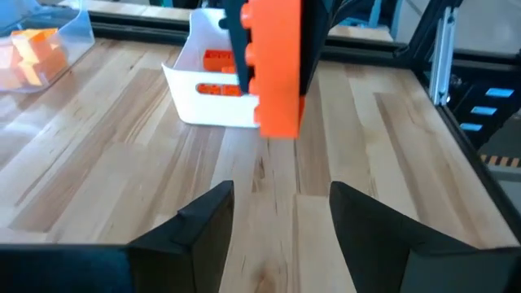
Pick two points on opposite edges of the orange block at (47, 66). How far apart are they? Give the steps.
Physical size ≈ 6.4 cm
Edge pixels: (24, 76), (66, 60)
Size in the image = √((66 - 24)² + (76 - 60)²) = 45 px
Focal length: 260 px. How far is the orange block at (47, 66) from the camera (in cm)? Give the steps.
Depth = focal length × physical size / size in the image = 260 × 6.4 / 45 = 37.0 cm
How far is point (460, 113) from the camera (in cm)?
54.3
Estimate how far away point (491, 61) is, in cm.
50.2
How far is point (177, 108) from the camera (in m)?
0.35
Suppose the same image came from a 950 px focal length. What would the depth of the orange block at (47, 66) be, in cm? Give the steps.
Depth = focal length × physical size / size in the image = 950 × 6.4 / 45 = 135.1 cm
